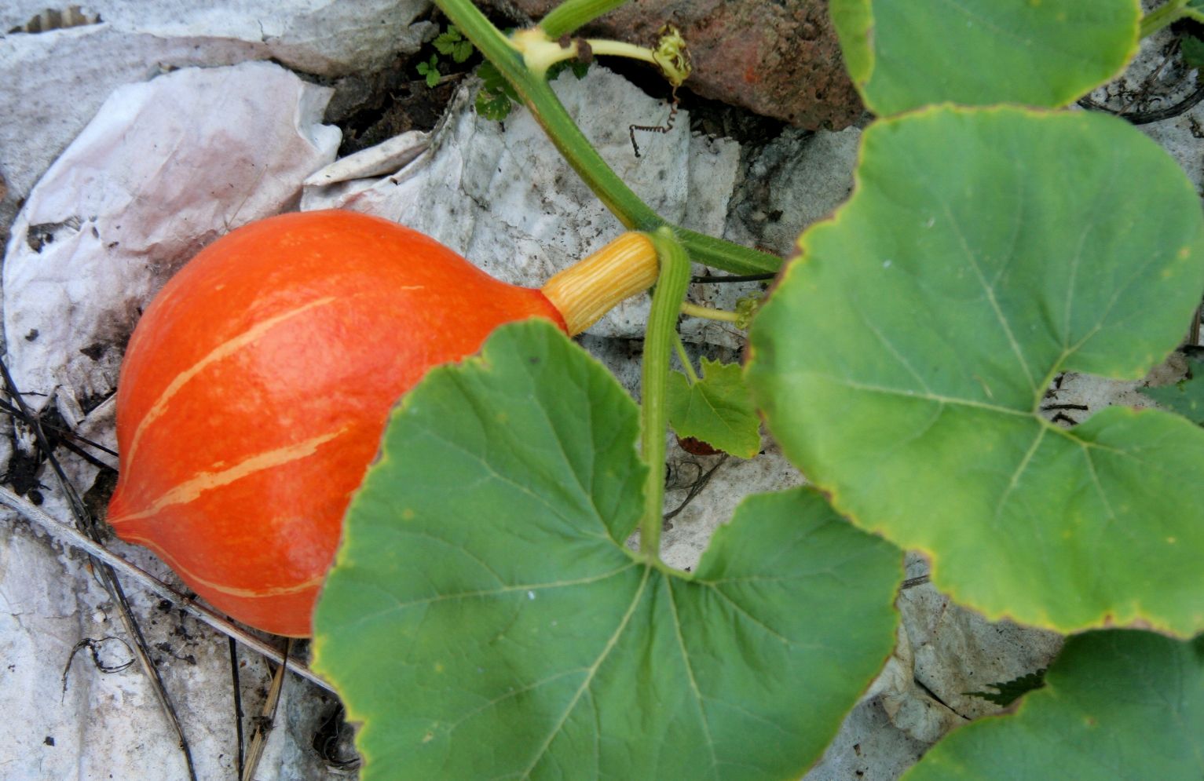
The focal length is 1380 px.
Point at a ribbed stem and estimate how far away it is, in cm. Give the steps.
Position in the image: (659, 384)
Edge pixels: (646, 560), (668, 230)
Apparent span = sqrt((668 - 646)^2 + (560 - 230)^2) = 331 px
Real span ≈ 10.8 cm
Depth = focal length * real span / apparent span = 1380 * 10.8 / 331 = 45.0 cm
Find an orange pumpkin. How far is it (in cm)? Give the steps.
Position in the image: (296, 394)
Edge pixels: (123, 538), (634, 235)
Apparent span = sqrt((634 - 123)^2 + (538 - 235)^2) = 594 px
Real span ≈ 18.7 cm
Depth = focal length * real span / apparent span = 1380 * 18.7 / 594 = 43.4 cm
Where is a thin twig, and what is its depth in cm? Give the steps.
Position in the image: (236, 706)
Edge pixels: (232, 638), (239, 778)
Apparent span = sqrt((239 - 232)^2 + (778 - 638)^2) = 140 px
Real span ≈ 5.3 cm
Depth = focal length * real span / apparent span = 1380 * 5.3 / 140 = 52.2 cm
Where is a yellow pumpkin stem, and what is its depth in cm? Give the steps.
Position in the image: (602, 280)
Edge pixels: (559, 309), (654, 247)
Apparent span = sqrt((654 - 559)^2 + (309 - 247)^2) = 113 px
Real span ≈ 4.0 cm
Depth = focal length * real span / apparent span = 1380 * 4.0 / 113 = 48.8 cm
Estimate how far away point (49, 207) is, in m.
0.497
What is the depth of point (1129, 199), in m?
0.389
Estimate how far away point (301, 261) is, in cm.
44.4
